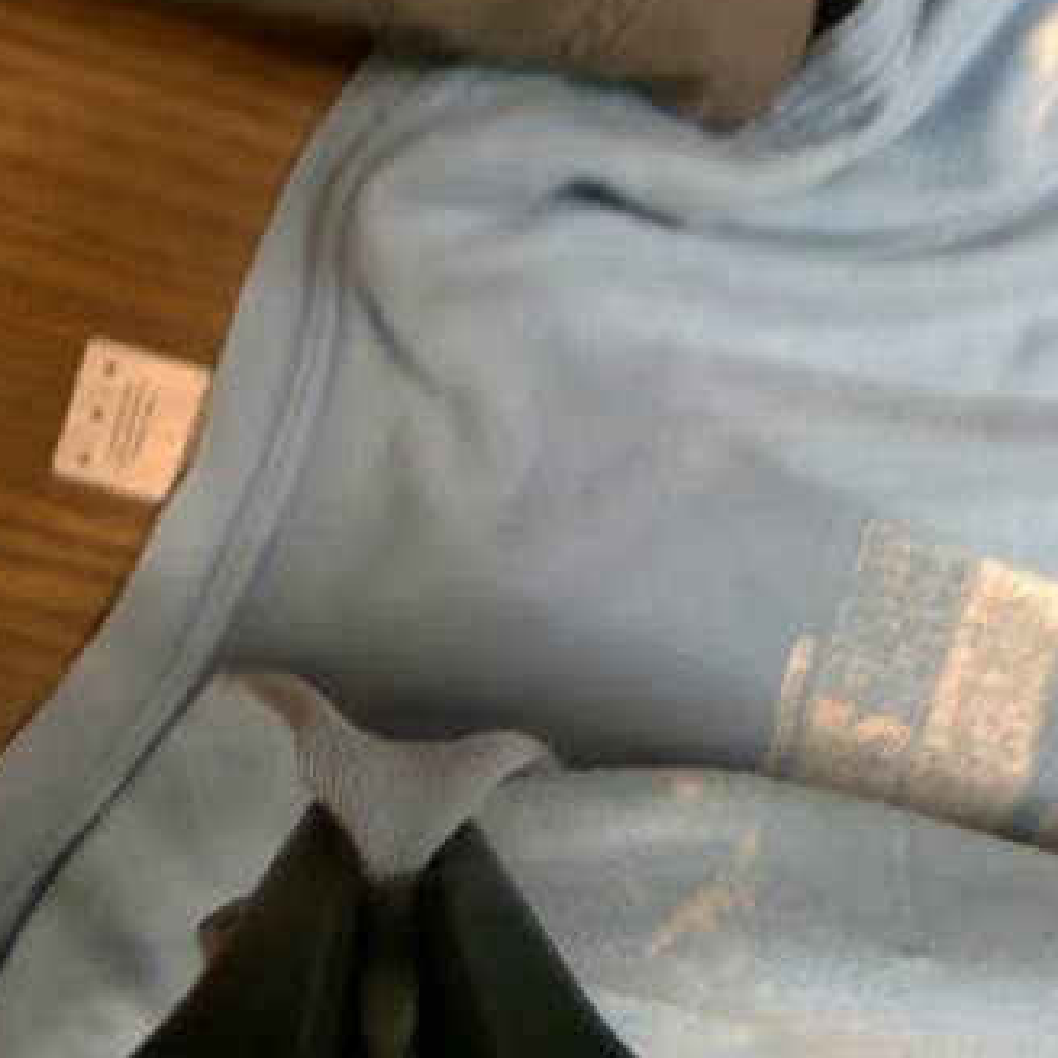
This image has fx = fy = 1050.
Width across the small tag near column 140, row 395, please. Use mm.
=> 23 mm
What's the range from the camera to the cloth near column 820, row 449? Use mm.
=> 209 mm
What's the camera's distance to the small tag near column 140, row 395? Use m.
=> 0.198 m
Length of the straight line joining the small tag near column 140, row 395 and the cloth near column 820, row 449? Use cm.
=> 13.4 cm
